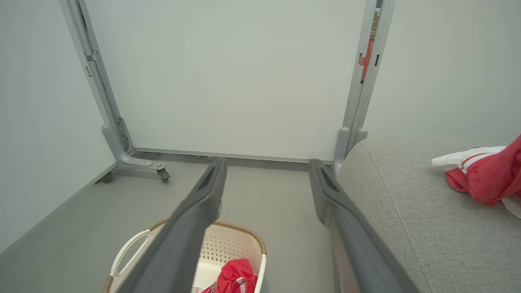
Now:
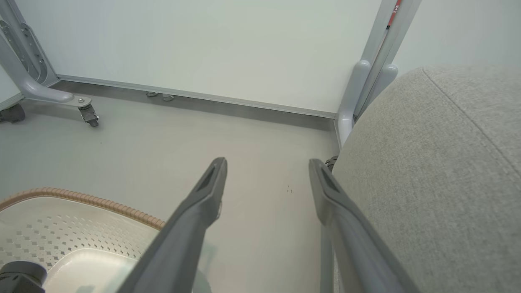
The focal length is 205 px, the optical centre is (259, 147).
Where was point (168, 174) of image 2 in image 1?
[223, 211]
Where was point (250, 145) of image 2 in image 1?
[275, 188]
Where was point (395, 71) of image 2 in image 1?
[366, 132]
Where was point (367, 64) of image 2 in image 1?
[347, 129]
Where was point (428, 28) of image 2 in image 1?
[380, 105]
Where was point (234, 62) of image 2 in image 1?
[260, 133]
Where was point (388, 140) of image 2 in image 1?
[350, 176]
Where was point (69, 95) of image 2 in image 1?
[150, 162]
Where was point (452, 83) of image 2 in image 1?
[373, 149]
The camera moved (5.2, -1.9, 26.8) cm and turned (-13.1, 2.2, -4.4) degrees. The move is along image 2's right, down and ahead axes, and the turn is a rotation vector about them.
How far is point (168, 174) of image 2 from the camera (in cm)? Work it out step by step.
Match in image 1: (223, 211)
Lens distortion: small
With the camera's turn undone = (223, 211) rotated by (13.1, -2.2, 4.4) degrees = (214, 159)
Shift in x = 214 - 168 = 46 px
Pixels from centre = 214 - 259 = -45 px
Depth = (focal length · move right - pixels from centre · move ahead) / shift = (205 · 5.2 - (-45) · 26.8) / 46 = (1066 - (-1206)) / 46 = 2272 / 46 = 49.4 cm
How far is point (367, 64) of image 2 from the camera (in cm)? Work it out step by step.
Match in image 1: (347, 129)
Lens distortion: small
With the camera's turn undone = (347, 129) rotated by (13.1, -2.2, 4.4) degrees = (344, 88)
Shift in y = 88 - 64 = 24 px
Pixels from centre = 88 - 147 = -59 px
Depth = (focal length · move down - pixels from centre · move ahead) / shift = (205 · (-1.9) - (-59) · 26.8) / 24 = (-389.5 - (-1581.2)) / 24 = 1191.7 / 24 = 49.7 cm
